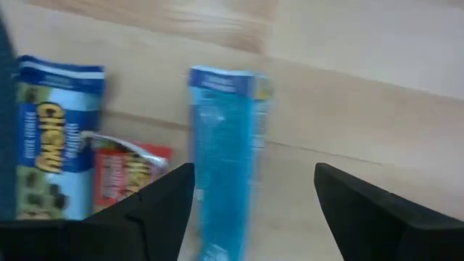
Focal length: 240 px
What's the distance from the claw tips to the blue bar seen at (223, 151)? The separation between the fingertips and the blue bar seen at (223, 151) measures 0.7 in.
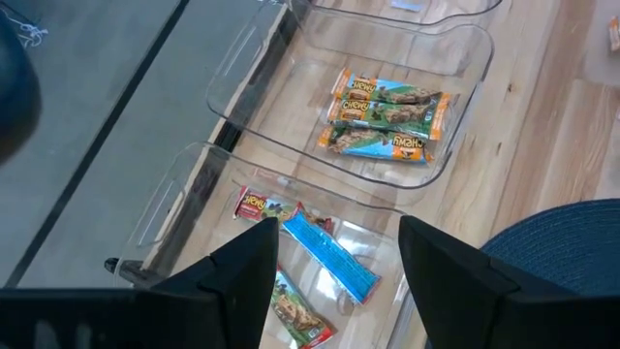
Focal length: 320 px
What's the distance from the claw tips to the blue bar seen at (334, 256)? The separation between the fingertips and the blue bar seen at (334, 256) measures 8.6 in.
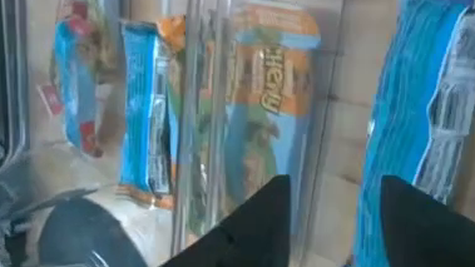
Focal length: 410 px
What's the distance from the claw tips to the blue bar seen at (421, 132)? The separation between the fingertips and the blue bar seen at (421, 132) measures 1.8 in.
